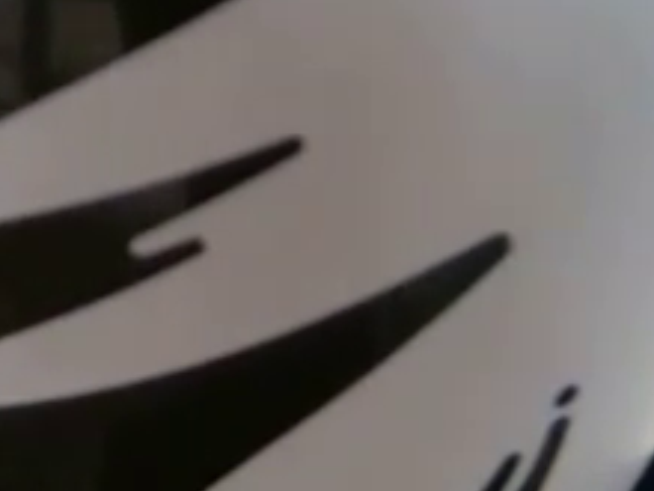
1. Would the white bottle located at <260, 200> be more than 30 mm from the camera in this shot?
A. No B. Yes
B
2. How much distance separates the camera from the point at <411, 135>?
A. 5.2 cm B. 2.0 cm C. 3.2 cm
A
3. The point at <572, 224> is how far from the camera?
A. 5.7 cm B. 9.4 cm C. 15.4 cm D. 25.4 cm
A
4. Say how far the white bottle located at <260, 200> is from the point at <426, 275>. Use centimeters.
1.1 cm.
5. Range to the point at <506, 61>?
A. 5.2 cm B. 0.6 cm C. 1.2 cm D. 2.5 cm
A
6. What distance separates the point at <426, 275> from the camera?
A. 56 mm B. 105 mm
A
